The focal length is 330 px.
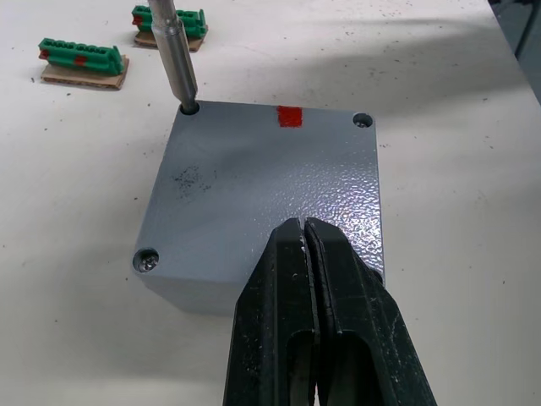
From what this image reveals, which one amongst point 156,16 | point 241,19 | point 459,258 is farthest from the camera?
point 241,19

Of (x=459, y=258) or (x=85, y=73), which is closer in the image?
(x=459, y=258)

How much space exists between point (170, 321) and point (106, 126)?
0.123 metres

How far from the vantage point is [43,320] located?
0.142 m

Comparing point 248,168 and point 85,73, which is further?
point 85,73

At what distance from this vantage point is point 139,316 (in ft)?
0.467

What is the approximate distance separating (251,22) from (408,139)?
0.145 metres

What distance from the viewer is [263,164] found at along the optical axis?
0.116 meters

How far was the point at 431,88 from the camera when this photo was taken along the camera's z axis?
0.712ft

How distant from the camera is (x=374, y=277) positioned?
0.070m

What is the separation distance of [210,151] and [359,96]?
0.131m

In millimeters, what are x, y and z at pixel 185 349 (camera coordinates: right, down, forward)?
(-36, 61, 137)

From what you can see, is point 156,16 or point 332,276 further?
point 156,16

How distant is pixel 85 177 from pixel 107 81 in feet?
0.224

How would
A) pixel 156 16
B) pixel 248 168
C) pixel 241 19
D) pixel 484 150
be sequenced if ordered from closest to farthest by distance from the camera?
pixel 156 16 → pixel 248 168 → pixel 484 150 → pixel 241 19

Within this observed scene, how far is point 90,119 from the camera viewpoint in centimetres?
19.8

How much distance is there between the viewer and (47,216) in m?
0.166

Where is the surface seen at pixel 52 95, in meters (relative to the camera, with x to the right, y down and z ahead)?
(-0.138, -0.068, 0.208)

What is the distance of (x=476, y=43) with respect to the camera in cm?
24.2

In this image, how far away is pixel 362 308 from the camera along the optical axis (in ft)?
0.203

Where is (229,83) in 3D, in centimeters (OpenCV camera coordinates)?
(-2.7, -7.7, 21.4)

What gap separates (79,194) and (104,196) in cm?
1.4

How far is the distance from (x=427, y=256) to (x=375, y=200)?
6.9 cm
